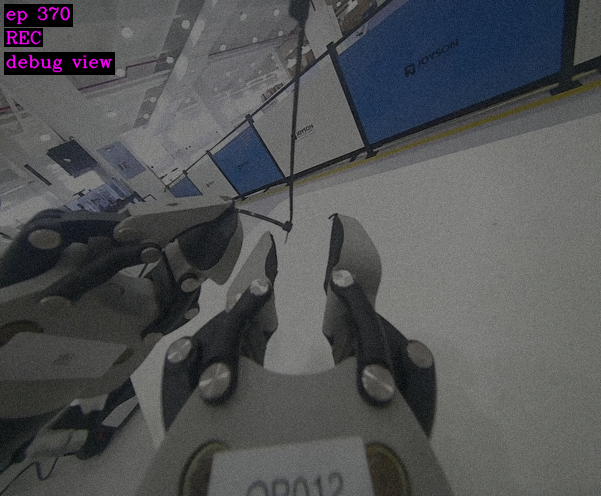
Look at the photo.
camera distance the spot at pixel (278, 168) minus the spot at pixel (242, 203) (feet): -2.0
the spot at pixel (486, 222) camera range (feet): 0.8
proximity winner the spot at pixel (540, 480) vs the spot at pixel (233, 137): spot at pixel (540, 480)
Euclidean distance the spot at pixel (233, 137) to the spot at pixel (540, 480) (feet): 12.4
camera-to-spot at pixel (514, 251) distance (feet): 0.7
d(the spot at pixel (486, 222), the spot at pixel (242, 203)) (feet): 13.0
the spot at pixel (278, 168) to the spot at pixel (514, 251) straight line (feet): 10.9
